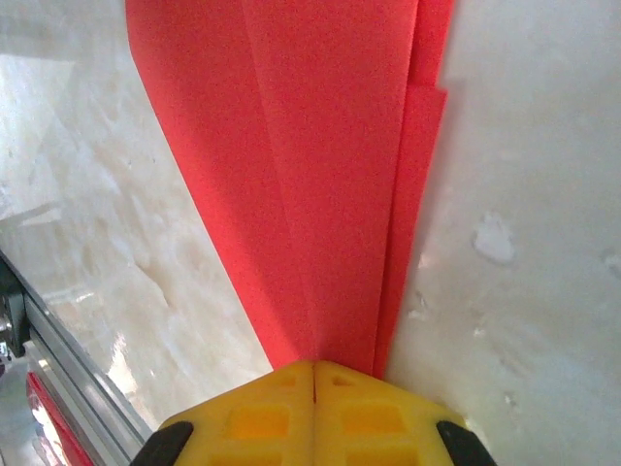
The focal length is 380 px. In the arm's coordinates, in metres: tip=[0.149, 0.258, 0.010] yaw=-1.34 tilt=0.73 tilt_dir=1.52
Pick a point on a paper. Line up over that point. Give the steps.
Paper: at (330, 175)
Where the gripper would land: (319, 376)
Error right in the image ≈ 0.004 m
Error up in the image ≈ 0.051 m
Image right, in the arm's axes = (cos(yaw), sin(yaw)) = (cos(-1.34), sin(-1.34)) = (0.229, -0.973)
Image up, in the arm's axes = (-sin(yaw), cos(yaw)) = (0.973, 0.229)
Move = error right × image right + error up × image up = 0.004 × (0.229, -0.973) + 0.051 × (0.973, 0.229) = (0.051, 0.008) m
Goal = tip + move = (0.149, 0.258) + (0.051, 0.008) = (0.200, 0.266) m
Distance to move = √(0.051² + 0.008²) = 0.052 m
Lined up before moving (within 0.02 m)? 0.052 ≥ 0.02, so no
